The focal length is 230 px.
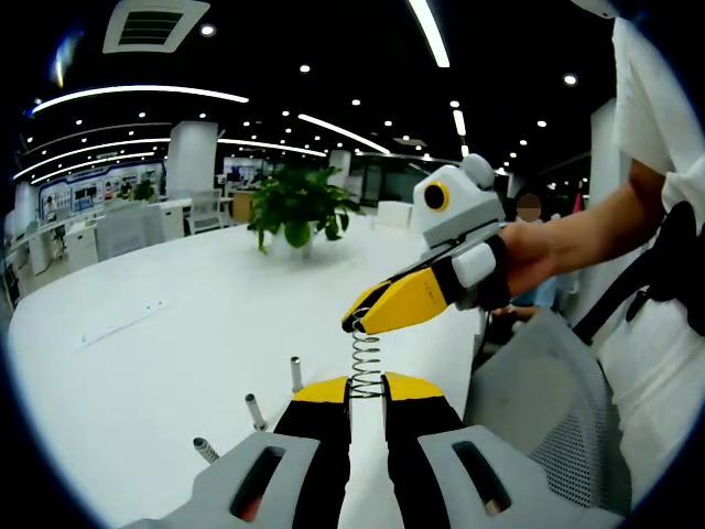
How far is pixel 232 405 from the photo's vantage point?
228 millimetres

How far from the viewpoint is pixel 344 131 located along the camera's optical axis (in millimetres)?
5003

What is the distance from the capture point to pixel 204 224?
7.940 feet

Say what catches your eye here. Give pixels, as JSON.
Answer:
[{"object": "spring", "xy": [364, 362]}]

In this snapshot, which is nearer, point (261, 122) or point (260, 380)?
point (260, 380)

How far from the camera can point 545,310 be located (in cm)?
25.0

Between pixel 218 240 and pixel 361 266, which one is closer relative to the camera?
pixel 361 266

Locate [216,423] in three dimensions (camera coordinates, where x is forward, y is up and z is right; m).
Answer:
(0.193, -0.183, -0.173)

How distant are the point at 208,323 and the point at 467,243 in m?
0.442

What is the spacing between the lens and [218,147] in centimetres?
450.3

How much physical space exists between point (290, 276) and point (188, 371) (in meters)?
0.397

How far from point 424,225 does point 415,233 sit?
127.8cm

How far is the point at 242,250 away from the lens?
30.67 inches

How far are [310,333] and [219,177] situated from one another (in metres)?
6.029

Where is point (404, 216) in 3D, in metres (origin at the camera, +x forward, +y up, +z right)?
(1.500, 0.353, 0.287)

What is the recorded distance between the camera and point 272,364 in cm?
31.3

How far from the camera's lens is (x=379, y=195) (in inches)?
217.01

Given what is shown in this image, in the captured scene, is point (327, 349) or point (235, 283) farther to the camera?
point (235, 283)
